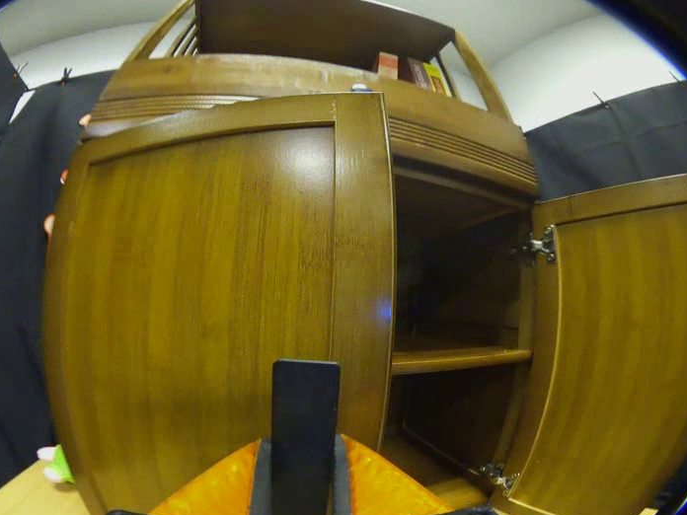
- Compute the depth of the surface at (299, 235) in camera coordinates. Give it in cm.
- 16.8 cm
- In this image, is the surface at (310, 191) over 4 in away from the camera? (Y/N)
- Y
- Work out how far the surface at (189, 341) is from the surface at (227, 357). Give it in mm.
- 26 mm
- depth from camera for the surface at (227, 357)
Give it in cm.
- 15.3 cm
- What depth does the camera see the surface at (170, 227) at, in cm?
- 17.2 cm
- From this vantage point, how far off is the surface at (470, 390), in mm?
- 448 mm
